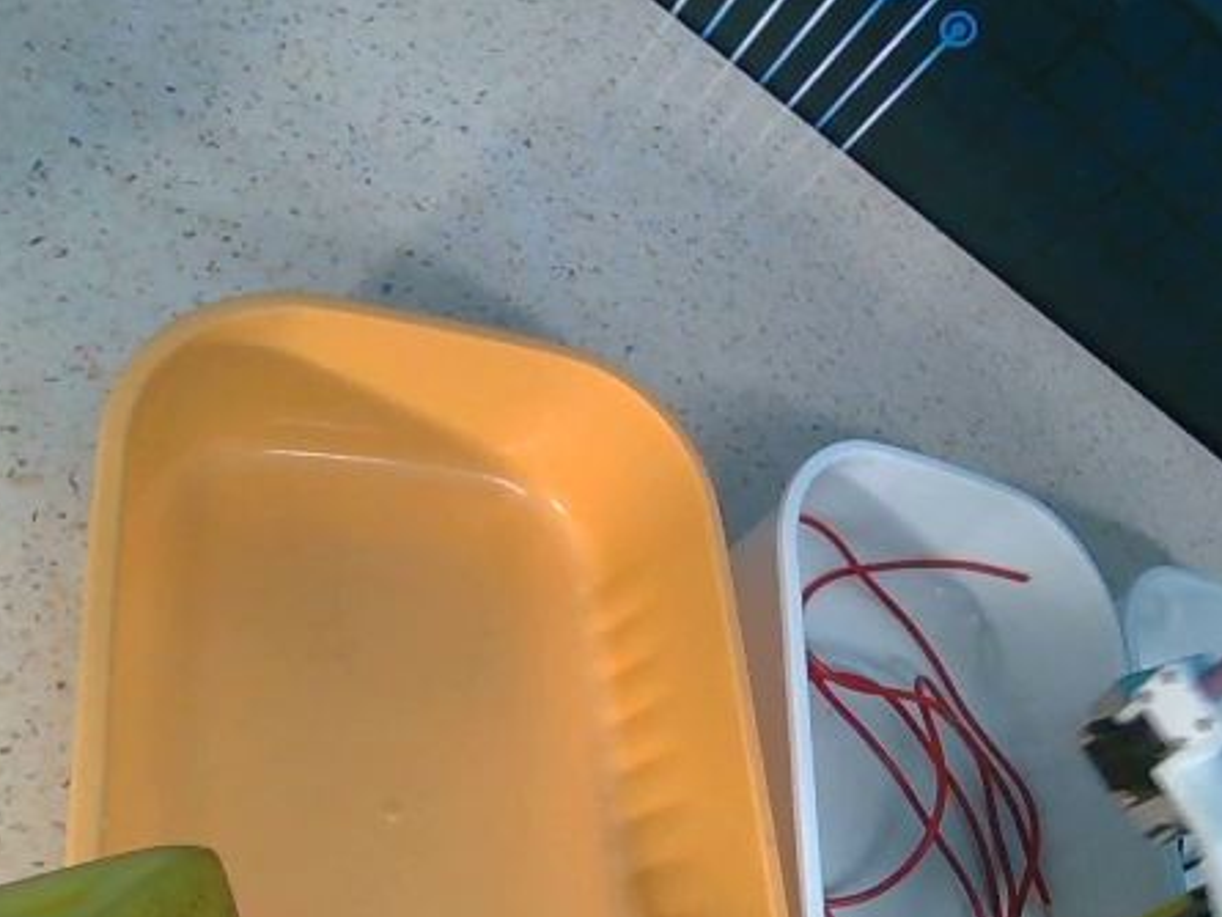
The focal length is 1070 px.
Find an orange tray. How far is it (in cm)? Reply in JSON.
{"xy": [413, 646], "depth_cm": 31.6}
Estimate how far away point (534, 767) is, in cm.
32.2
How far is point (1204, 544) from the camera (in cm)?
61.3
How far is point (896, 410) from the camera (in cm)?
50.0
